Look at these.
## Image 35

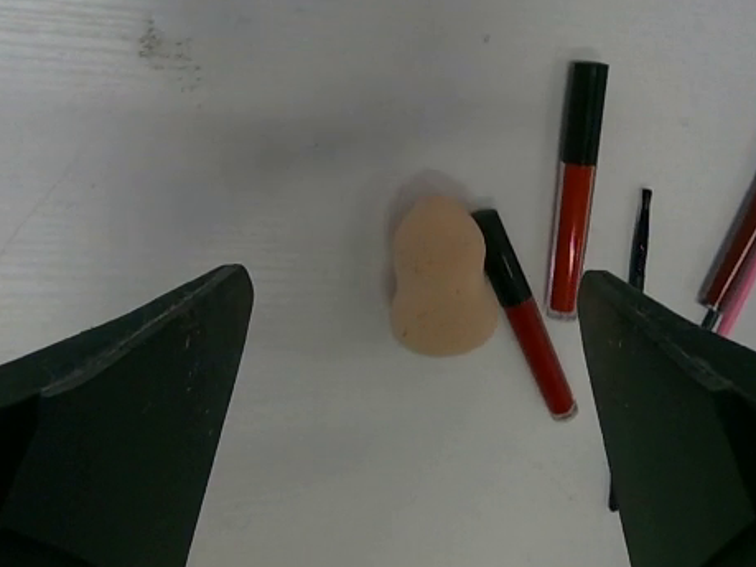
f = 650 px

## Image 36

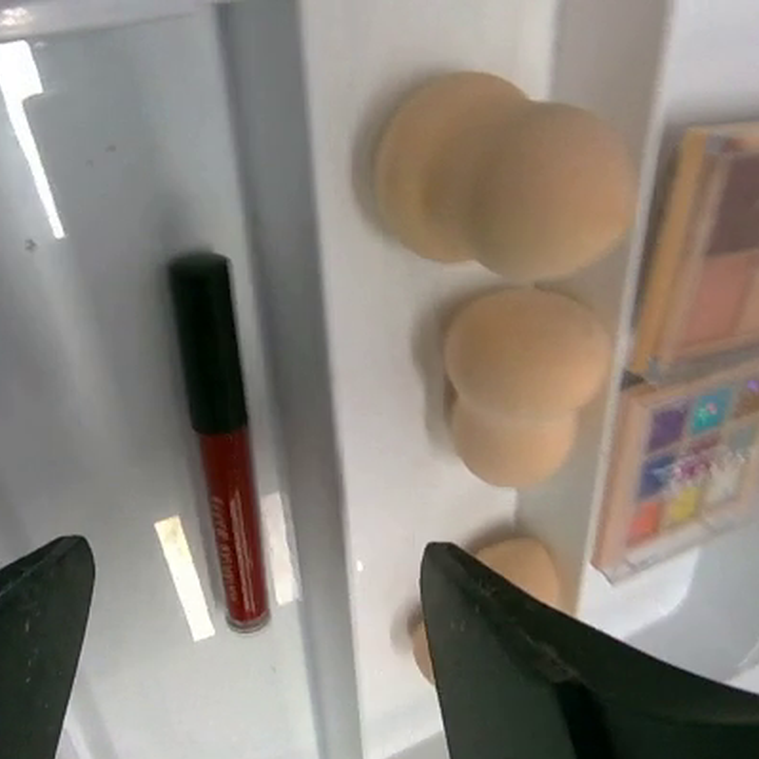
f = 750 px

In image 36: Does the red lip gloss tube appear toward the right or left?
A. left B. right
A
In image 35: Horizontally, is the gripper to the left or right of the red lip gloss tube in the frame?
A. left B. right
A
